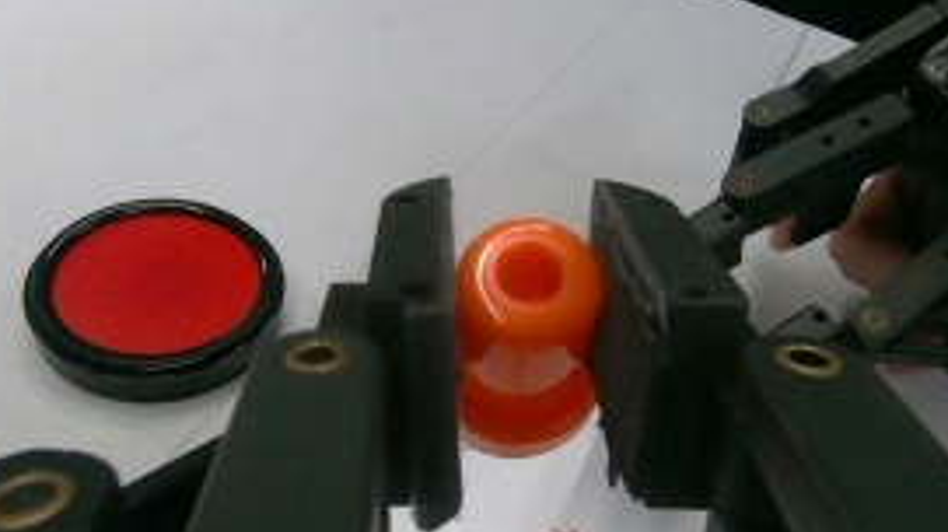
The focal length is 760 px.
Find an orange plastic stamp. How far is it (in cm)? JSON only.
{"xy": [526, 267], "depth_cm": 10.1}
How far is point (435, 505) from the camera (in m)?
0.084
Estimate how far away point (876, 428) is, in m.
0.065
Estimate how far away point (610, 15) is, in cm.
41.7
